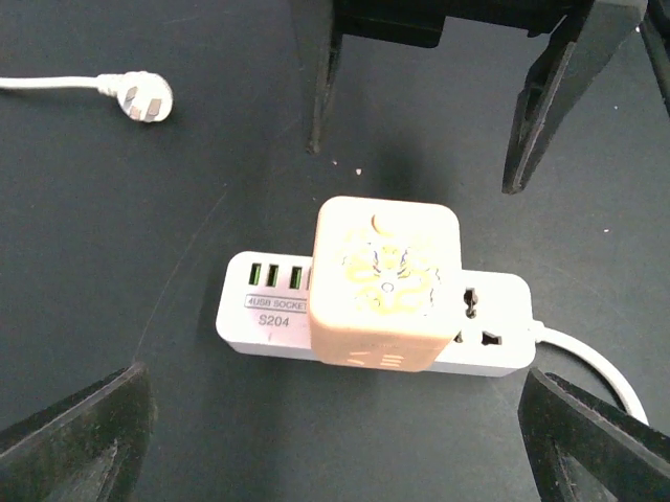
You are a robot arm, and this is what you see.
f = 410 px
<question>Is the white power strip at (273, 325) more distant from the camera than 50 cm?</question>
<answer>No</answer>
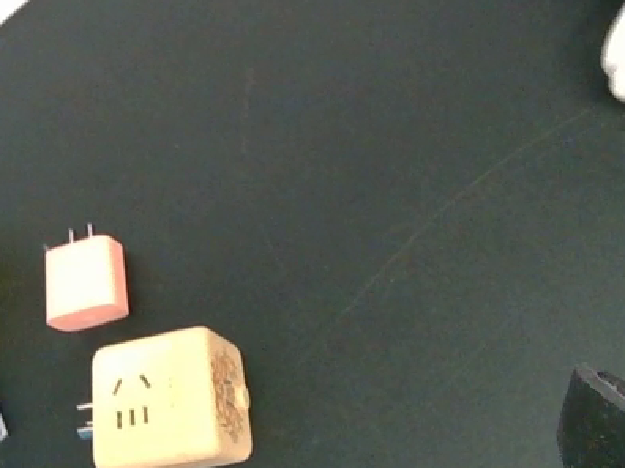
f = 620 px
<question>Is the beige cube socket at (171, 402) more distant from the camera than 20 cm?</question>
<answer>Yes</answer>
